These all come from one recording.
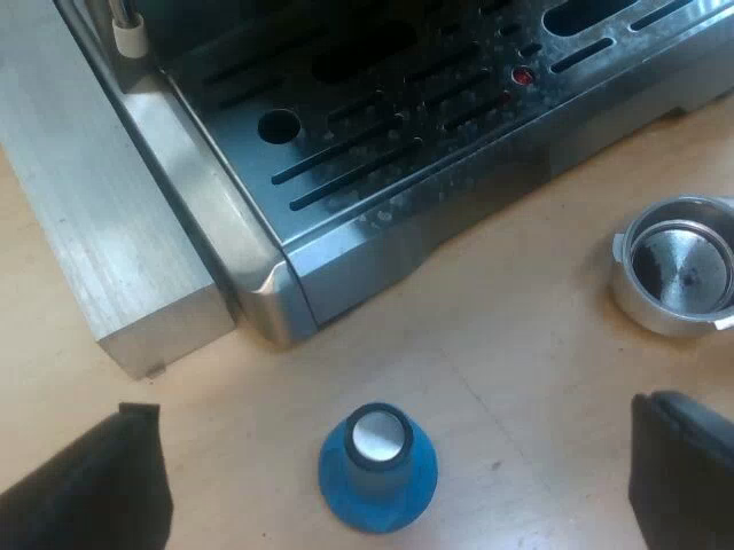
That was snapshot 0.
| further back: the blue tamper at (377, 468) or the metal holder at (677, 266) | The metal holder |
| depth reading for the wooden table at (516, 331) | 33.2 cm |
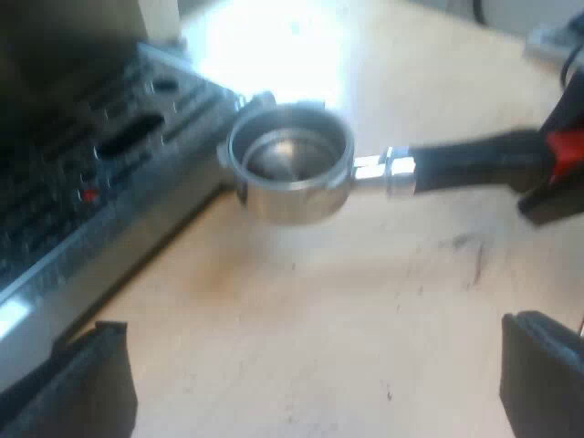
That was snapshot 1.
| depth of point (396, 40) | 57.3 cm |
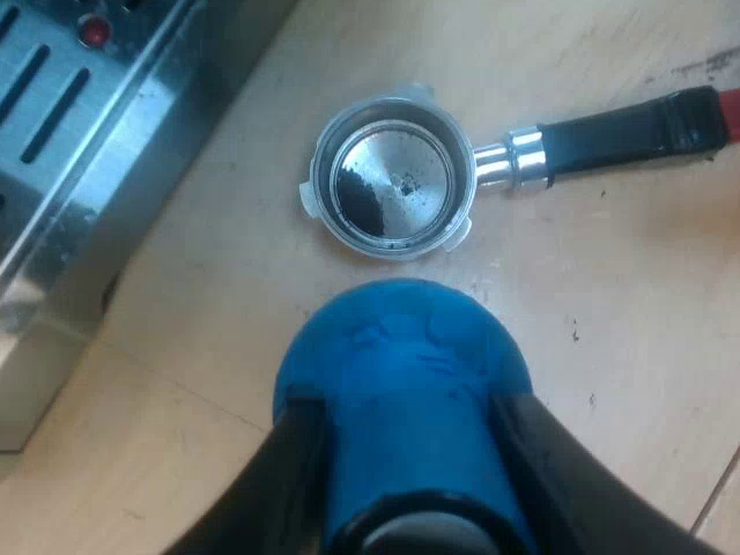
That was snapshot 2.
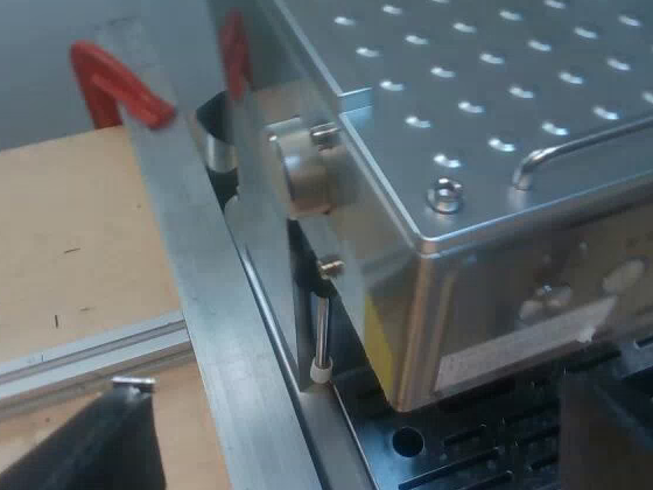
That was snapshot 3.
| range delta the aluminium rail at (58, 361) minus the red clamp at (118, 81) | -11.2 cm |
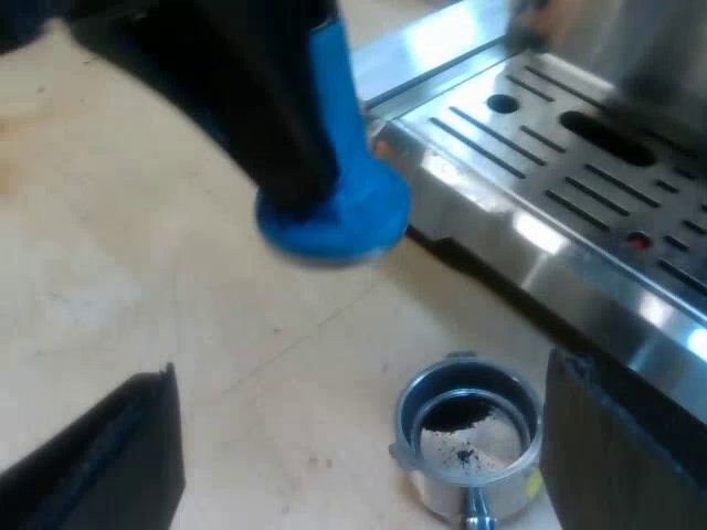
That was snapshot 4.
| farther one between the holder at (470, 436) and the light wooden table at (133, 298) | The light wooden table |
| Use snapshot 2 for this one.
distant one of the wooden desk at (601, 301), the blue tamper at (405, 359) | The wooden desk |
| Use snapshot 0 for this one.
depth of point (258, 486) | 30.1 cm |
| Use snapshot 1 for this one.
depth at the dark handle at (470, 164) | 28.0 cm |
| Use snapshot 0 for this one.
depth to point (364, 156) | 30.4 cm |
